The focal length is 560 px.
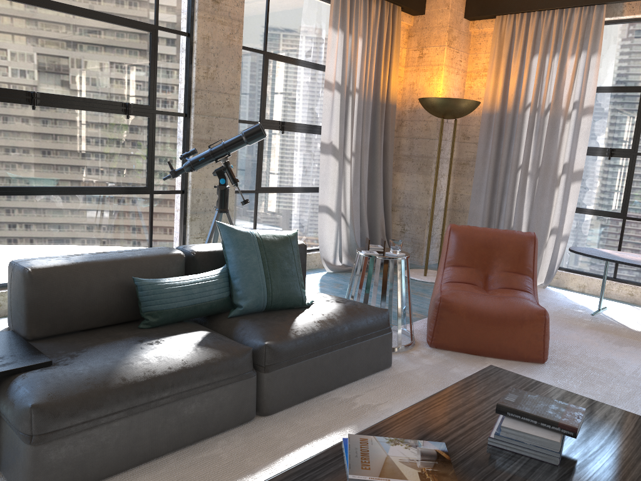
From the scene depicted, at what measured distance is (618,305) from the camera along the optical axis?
17.3ft

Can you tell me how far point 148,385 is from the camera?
83.5 inches

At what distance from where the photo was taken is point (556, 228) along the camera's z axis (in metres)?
5.70

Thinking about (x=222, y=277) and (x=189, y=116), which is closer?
(x=222, y=277)

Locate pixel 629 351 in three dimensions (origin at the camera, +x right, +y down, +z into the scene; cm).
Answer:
(220, 79, 394)

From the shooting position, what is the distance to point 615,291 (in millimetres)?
5524

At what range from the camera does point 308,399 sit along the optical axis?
280cm

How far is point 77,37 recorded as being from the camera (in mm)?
3798

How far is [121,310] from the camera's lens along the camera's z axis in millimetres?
2594

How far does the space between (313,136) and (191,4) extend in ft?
5.82

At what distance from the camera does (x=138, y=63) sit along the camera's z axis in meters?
4.14

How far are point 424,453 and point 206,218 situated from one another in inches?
133

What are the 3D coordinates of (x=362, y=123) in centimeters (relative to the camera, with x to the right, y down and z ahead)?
(43, -122, 577)

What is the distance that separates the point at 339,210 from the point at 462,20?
261cm

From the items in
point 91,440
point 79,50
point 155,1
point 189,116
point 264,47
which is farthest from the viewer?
point 264,47

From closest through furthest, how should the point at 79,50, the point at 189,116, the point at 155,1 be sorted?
the point at 79,50 < the point at 155,1 < the point at 189,116

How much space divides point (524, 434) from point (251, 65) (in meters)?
3.99

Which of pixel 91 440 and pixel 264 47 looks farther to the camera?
pixel 264 47

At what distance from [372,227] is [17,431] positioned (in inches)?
178

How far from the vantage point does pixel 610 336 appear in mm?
4215

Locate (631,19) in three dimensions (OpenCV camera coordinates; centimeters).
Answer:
(297, -211, 530)

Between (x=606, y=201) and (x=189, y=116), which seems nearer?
(x=189, y=116)

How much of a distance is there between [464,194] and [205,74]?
3.45m
